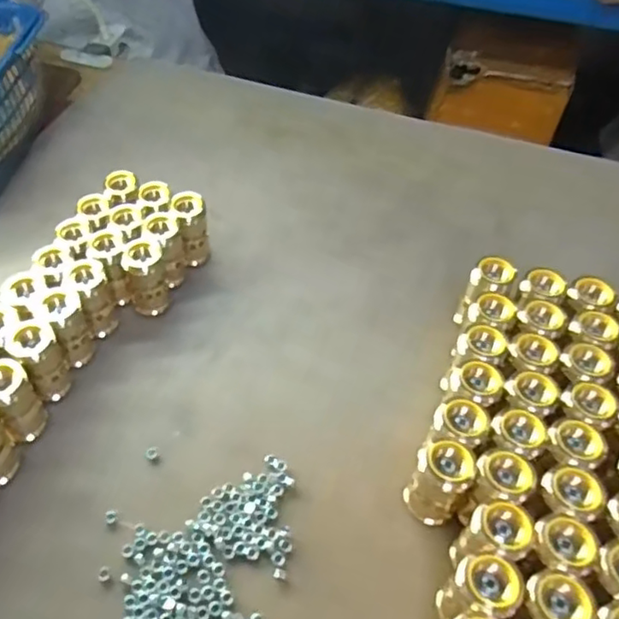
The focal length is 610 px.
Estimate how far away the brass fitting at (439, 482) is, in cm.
37.8
